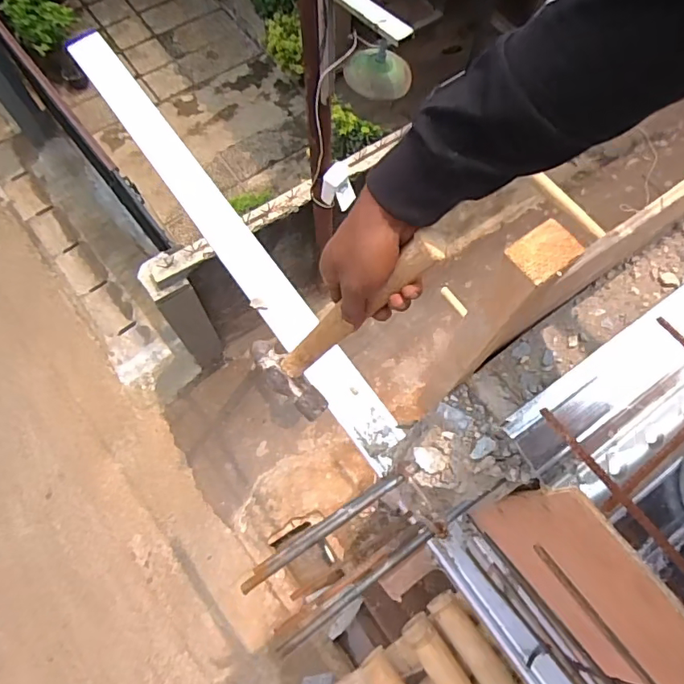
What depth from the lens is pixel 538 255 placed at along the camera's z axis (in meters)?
0.26

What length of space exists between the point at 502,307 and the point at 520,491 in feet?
0.94

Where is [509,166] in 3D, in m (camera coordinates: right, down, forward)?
(0.114, -0.120, 0.343)

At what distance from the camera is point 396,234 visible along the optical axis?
1.262ft

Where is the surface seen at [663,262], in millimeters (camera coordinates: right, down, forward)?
(362, -89, 567)

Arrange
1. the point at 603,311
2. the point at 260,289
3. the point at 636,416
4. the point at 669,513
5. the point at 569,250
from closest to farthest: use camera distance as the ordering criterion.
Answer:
the point at 569,250 < the point at 669,513 < the point at 636,416 < the point at 603,311 < the point at 260,289

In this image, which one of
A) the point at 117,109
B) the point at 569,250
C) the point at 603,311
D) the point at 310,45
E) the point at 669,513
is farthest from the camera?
the point at 310,45

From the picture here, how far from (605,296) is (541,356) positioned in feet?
0.36

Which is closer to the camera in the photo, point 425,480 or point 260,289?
point 425,480

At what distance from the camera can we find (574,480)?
449mm

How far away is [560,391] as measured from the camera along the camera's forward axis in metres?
0.47

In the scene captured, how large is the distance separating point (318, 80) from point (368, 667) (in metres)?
2.40

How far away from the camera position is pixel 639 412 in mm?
475

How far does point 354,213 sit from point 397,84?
75.83 inches

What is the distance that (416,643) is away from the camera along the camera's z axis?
124.9 centimetres

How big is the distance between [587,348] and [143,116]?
944 mm

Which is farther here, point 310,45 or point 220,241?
point 310,45

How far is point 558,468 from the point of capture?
1.496 feet

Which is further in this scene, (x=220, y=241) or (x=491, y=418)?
(x=220, y=241)

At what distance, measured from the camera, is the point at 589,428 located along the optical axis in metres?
0.47

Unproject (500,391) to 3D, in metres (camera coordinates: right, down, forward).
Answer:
(0.161, 0.050, 0.509)

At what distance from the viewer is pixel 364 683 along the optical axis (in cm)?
127.4

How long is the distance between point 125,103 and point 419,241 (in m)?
0.90
